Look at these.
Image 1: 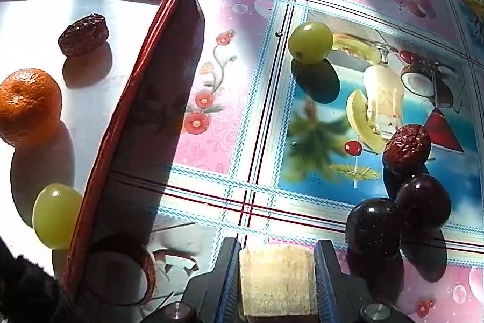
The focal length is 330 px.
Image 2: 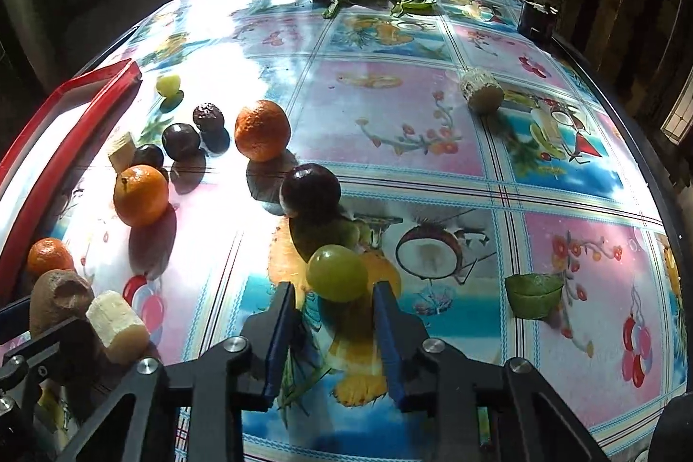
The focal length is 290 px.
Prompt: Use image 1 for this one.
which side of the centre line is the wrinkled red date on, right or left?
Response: Right.

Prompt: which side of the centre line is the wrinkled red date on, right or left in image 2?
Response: Left.

